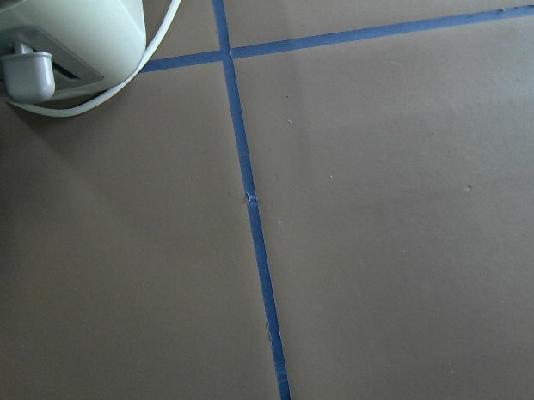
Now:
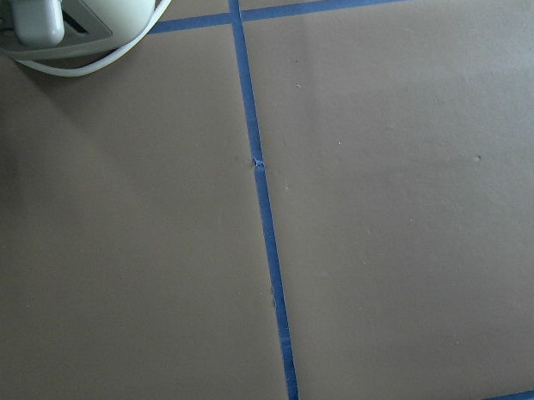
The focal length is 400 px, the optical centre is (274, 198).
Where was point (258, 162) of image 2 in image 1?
[251, 197]
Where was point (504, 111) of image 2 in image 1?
[493, 141]
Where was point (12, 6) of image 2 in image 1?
[3, 64]
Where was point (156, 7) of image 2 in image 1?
[146, 48]
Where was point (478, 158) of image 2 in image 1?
[469, 188]
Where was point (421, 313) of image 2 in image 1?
[417, 343]
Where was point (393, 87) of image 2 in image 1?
[383, 120]
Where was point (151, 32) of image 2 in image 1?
[143, 70]
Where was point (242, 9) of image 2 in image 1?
[232, 47]
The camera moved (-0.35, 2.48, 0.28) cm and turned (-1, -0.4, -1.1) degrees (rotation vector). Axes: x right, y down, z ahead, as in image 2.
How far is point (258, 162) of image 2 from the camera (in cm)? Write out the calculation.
In image 1: (251, 197)
Lens distortion: small
Without the rotation = (251, 197) rotated by (1, 0.4, 1.1) degrees = (254, 190)
Shift in y = 190 − 162 = 28 px
Pixels from centre = 190 − 198 = -8 px
Depth = (focal length × move down − pixels from centre × move ahead) ÷ shift = (400 × 2.48 − (-8) × 0.28) ÷ 28 = (992 − (-2.24)) ÷ 28 = 994.24 ÷ 28 = 35.5 cm
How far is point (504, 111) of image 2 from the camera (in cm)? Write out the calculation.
In image 1: (493, 141)
Lens distortion: small
Without the rotation = (493, 141) rotated by (1, 0.4, 1.1) degrees = (498, 138)
Shift in y = 138 − 111 = 27 px
Pixels from centre = 138 − 198 = -60 px
Depth = (focal length × move down − pixels from centre × move ahead) ÷ shift = (400 × 2.48 − (-60) × 0.28) ÷ 27 = (992 − (-16.8)) ÷ 27 = 1008.8 ÷ 27 = 37.4 cm
